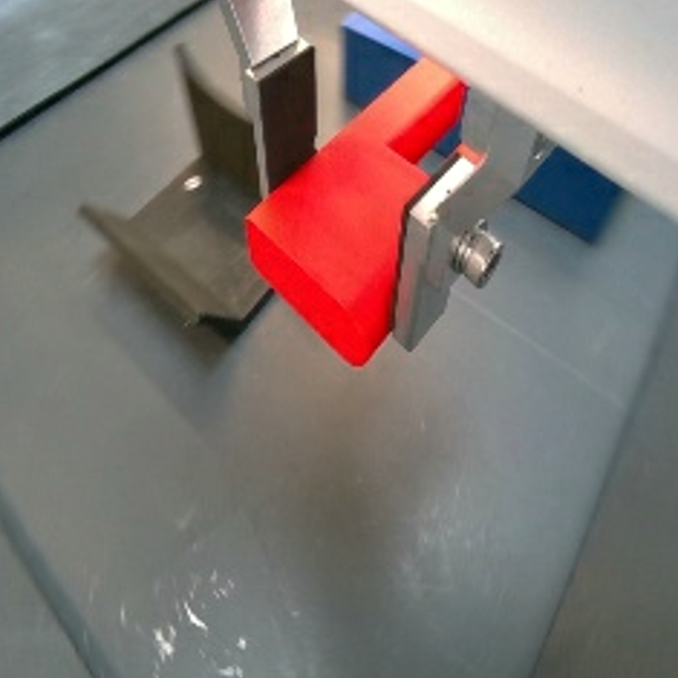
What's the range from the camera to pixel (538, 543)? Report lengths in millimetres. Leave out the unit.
223

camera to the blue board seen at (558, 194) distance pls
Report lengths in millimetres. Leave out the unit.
311

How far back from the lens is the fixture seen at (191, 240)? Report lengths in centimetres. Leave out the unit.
31.4

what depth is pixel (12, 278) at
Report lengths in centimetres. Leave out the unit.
31.3

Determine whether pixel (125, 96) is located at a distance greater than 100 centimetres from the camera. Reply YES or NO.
NO

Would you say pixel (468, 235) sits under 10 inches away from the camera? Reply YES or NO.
YES

